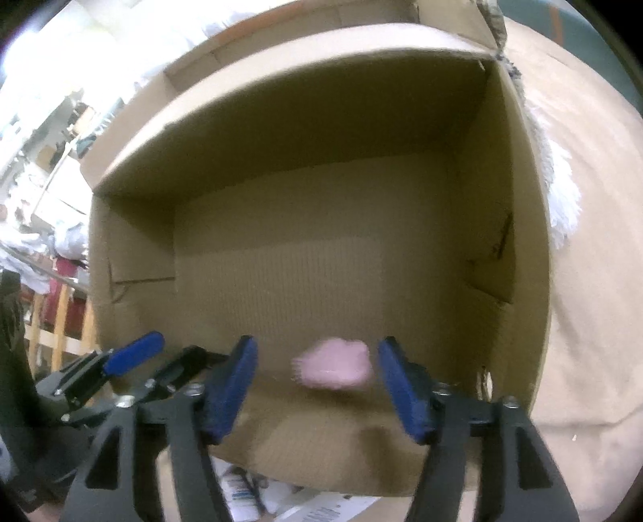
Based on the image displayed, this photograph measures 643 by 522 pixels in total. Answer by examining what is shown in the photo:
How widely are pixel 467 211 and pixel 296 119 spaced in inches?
4.37

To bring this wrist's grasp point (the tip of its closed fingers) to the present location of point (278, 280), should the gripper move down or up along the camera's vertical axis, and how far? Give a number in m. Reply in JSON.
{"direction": "up", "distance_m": 0.035}

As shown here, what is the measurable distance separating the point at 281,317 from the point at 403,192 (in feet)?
0.424

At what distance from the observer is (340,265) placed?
0.566 feet

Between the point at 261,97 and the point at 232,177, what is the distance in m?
0.103

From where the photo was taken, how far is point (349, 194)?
16.7cm

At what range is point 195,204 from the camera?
0.213 meters

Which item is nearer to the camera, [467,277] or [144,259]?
[467,277]

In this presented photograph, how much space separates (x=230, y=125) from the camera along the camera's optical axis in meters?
0.102

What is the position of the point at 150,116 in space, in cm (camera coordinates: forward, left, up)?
(17.3, 18.1, 17.3)

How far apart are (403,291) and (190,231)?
0.201 meters

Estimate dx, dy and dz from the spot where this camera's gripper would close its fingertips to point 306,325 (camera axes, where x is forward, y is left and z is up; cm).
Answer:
(5.3, 1.2, 0.1)

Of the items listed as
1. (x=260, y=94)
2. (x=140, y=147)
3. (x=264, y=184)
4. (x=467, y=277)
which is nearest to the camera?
(x=260, y=94)

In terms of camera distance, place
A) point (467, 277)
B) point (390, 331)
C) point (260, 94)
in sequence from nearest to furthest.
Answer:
point (260, 94) < point (467, 277) < point (390, 331)

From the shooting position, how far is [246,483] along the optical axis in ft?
0.483

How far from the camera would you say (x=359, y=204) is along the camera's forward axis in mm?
165

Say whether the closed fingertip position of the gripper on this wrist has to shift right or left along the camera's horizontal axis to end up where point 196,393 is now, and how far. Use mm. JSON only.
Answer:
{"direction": "left", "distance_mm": 43}

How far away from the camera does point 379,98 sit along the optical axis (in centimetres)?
8.7

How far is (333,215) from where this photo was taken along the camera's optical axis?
17.2 centimetres

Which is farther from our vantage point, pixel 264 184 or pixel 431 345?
pixel 264 184

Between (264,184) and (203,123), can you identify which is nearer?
(203,123)

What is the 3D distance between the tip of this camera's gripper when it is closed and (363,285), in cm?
5.8

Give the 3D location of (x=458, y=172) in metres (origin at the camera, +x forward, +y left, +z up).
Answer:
(0.133, -0.091, 0.070)

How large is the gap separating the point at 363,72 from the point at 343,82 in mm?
10

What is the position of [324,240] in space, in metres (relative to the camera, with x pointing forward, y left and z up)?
(0.175, -0.003, 0.027)

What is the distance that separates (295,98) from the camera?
0.087m

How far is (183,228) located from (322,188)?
0.487ft
